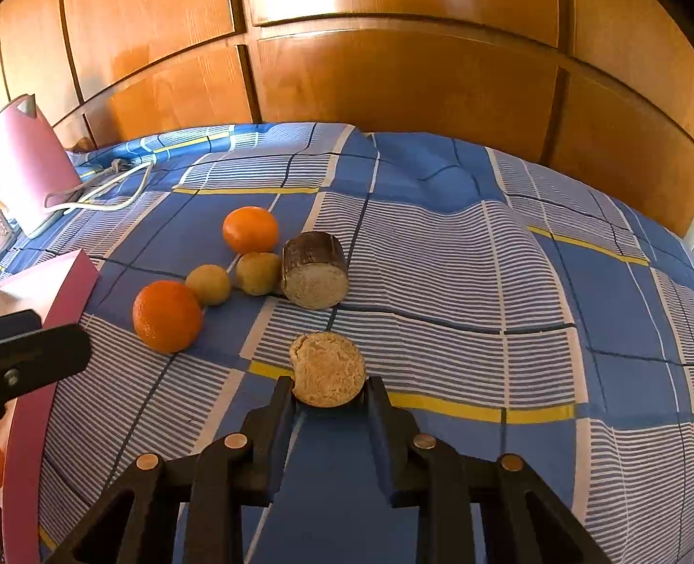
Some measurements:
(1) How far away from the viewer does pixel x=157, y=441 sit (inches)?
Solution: 4.0in
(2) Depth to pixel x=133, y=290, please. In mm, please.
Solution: 173mm
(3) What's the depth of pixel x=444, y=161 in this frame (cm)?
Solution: 25.3cm
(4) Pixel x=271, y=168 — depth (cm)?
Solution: 26.2cm
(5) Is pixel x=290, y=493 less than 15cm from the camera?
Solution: Yes
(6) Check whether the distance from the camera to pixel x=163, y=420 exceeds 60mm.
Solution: Yes
